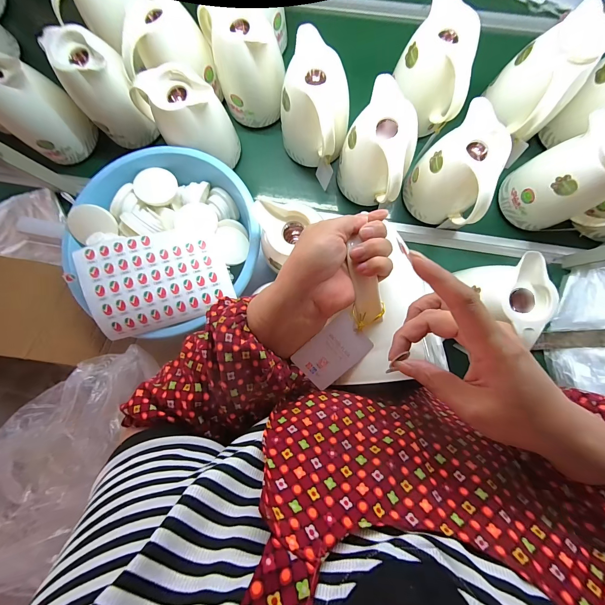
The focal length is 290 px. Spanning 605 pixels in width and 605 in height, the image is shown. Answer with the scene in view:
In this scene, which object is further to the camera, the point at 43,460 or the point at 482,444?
the point at 43,460

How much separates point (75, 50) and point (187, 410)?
2.290 ft

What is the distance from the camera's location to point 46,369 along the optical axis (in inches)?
26.80

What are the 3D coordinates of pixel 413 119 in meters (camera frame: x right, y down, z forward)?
(0.193, -0.322, 0.495)

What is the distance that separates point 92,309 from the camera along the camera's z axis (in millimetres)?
457

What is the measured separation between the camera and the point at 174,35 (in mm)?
542

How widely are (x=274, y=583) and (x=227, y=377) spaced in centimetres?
13.5

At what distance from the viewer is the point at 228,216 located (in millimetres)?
619

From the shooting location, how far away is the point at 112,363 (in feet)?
1.62

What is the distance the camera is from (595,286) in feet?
2.15

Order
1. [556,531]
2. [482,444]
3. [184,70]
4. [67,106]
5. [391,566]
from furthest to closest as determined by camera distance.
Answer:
[67,106] → [184,70] → [482,444] → [556,531] → [391,566]

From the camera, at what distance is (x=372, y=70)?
82.3 cm

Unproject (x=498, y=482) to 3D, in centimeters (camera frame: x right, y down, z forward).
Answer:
(15.4, 14.1, 22.8)

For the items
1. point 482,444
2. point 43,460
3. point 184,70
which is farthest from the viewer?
point 184,70

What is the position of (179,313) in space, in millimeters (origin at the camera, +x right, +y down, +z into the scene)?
(-215, 18, 499)

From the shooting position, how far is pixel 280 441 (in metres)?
0.23

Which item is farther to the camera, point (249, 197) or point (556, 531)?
point (249, 197)

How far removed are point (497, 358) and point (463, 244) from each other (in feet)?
1.89

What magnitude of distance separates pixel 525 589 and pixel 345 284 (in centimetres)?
22.7

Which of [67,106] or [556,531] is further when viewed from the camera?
[67,106]

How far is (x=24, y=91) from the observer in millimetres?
534

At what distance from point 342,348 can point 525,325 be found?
0.36 metres

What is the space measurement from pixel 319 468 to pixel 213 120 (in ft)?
2.04
